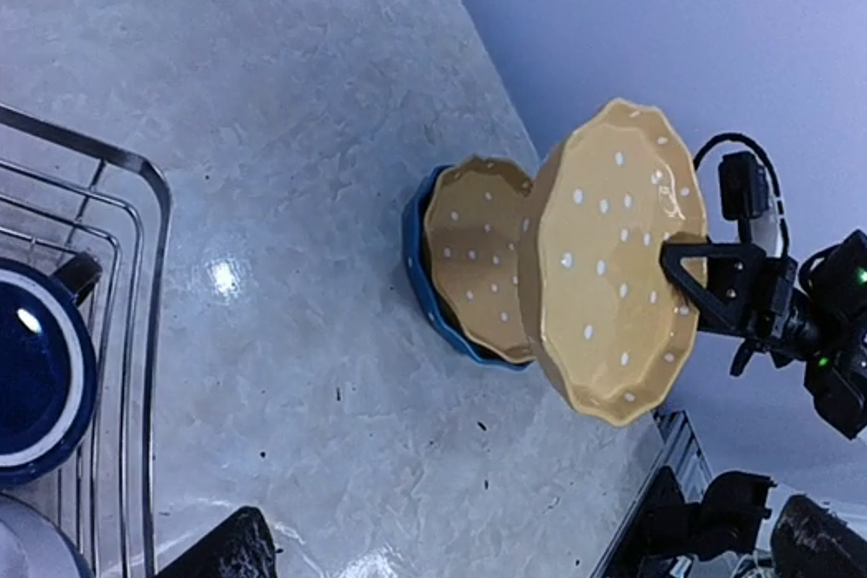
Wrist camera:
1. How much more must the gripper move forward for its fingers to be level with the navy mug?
0.062 m
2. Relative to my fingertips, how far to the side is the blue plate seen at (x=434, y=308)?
left by 0.063 m
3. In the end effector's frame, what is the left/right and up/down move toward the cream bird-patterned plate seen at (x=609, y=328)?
right by 0.057 m and down by 0.108 m
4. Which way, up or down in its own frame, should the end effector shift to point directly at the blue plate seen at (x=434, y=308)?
down
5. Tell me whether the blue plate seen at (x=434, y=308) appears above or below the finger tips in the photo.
above
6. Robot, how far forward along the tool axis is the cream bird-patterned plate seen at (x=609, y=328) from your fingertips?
0.229 m
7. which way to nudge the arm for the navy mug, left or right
left
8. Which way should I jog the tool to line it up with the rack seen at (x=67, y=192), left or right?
left
